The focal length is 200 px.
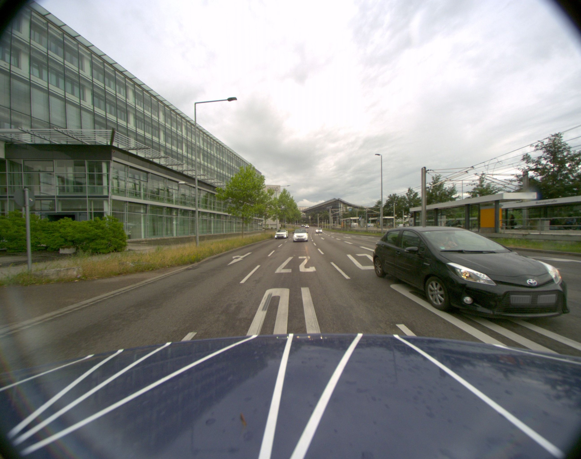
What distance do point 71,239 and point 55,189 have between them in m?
10.5

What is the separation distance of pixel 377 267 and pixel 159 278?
306 inches

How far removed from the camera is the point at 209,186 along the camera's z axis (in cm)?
3526

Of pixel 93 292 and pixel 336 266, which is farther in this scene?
pixel 336 266

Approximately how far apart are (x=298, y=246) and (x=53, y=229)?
17.0 meters

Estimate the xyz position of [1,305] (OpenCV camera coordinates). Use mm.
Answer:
(-6996, 1766, 4912)

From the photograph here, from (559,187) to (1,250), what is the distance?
5734cm

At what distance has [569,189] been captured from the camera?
26848 mm

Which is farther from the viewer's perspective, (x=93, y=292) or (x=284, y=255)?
(x=284, y=255)

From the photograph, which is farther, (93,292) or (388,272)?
(93,292)

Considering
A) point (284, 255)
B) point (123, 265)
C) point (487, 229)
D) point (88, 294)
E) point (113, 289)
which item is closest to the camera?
point (88, 294)

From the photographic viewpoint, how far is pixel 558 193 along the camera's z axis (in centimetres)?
2768

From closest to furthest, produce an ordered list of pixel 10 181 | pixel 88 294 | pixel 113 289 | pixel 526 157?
pixel 88 294 < pixel 113 289 < pixel 10 181 < pixel 526 157

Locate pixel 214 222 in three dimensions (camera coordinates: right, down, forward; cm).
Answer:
(-1470, -176, 3874)

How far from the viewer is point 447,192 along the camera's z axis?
5211cm

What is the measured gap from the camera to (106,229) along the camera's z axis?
13.3 metres

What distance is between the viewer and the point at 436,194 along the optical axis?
50133 millimetres

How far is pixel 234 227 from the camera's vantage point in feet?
160

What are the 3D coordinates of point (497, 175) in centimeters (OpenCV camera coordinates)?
(2361, -643, 2345)

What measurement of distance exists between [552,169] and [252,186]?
41140 mm

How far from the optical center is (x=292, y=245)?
1879cm

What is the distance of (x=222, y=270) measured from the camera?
877cm

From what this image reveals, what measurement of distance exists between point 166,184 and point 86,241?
13513 millimetres
